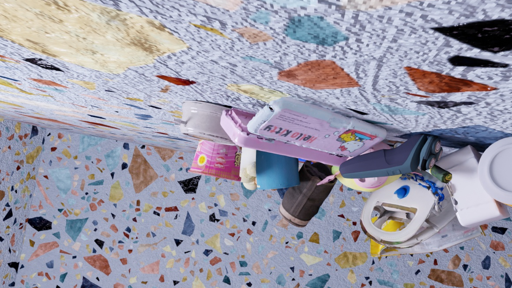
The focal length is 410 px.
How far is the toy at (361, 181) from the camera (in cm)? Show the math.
Edges: (318, 185), (384, 142)
True size across the line of sight ≈ 14.8 cm
Size in pixels = √((384 − 318)² + (185 − 142)²) = 79 px
Distance from the camera = focal length × true size ÷ size in pixels = 410 × 14.8 ÷ 79 = 76.8 cm
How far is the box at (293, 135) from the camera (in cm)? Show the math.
Edges: (222, 112), (377, 143)
True size across the line of sight ≈ 21.6 cm
Size in pixels = √((377 − 222)² + (143 − 112)²) = 158 px
Distance from the camera = focal length × true size ÷ size in pixels = 410 × 21.6 ÷ 158 = 56.1 cm
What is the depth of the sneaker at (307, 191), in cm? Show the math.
Edges: (326, 165), (290, 223)
True size across the line of sight ≈ 15.5 cm
Size in pixels = √((326 − 290)² + (223 − 165)²) = 68 px
Distance from the camera = focal length × true size ÷ size in pixels = 410 × 15.5 ÷ 68 = 93.5 cm
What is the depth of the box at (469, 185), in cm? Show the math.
Edges: (454, 151), (486, 223)
True size across the line of sight ≈ 11.5 cm
Size in pixels = √((486 − 454)² + (223 − 151)²) = 79 px
Distance from the camera = focal length × true size ÷ size in pixels = 410 × 11.5 ÷ 79 = 59.7 cm
